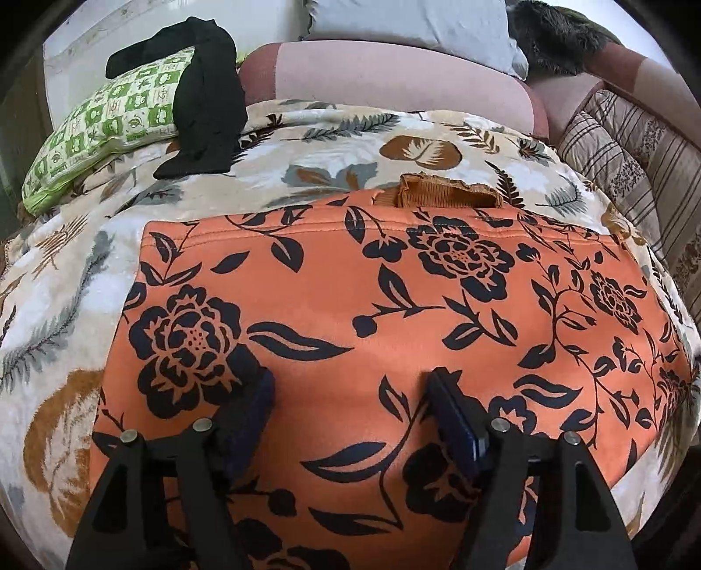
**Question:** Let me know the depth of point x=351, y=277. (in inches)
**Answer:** 5.7 in

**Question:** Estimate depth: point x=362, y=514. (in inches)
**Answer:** 2.9 in

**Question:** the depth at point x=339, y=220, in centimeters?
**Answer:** 17.1 cm

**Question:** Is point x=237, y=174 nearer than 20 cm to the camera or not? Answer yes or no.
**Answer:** No

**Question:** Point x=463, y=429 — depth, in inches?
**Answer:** 2.9 in

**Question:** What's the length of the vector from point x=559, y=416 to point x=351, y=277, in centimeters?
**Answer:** 13.4 cm

